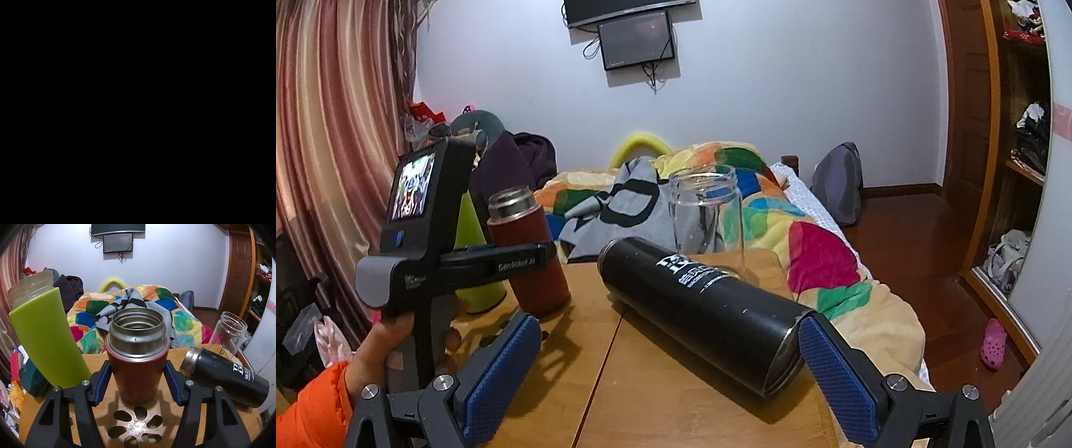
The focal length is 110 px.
The colourful quilt located at (x=166, y=304) lies at roughly 645 millimetres from the camera.
The red thermos cup located at (x=138, y=370) lies at a distance from the round wooden table located at (x=90, y=362) of about 163 millimetres.
Going straight from point (x=151, y=283) to point (x=63, y=268) covers 1440 millimetres.
The estimated depth of the round wooden table located at (x=90, y=362) from the camera is 205 millimetres.
